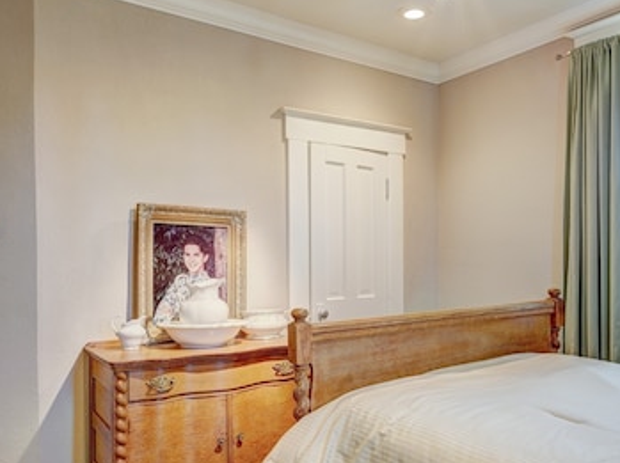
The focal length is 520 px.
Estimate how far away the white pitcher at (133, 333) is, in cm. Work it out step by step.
Edge pixels: (131, 318), (131, 350)
True size ≈ 14.2 cm
Size in the image = 350 − 318 = 32 px
Distance = focal length × true size / size in the image = 520 × 14.2 / 32 = 230.8 cm
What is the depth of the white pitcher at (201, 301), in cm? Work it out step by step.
Edge pixels: (179, 310), (229, 310)
True size ≈ 22.7 cm
Size in the image = 229 − 179 = 50 px
Distance = focal length × true size / size in the image = 520 × 22.7 / 50 = 236.1 cm
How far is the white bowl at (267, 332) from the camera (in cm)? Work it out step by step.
Edge pixels: (242, 334), (287, 330)
True size ≈ 22.1 cm
Size in the image = √((287 − 242)² + (334 − 330)²) = 45 px
Distance = focal length × true size / size in the image = 520 × 22.1 / 45 = 255.4 cm
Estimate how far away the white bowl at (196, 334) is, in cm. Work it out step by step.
Edge pixels: (160, 328), (243, 325)
True size ≈ 37.1 cm
Size in the image = √((243 − 160)² + (328 − 325)²) = 83 px
Distance = focal length × true size / size in the image = 520 × 37.1 / 83 = 232.4 cm
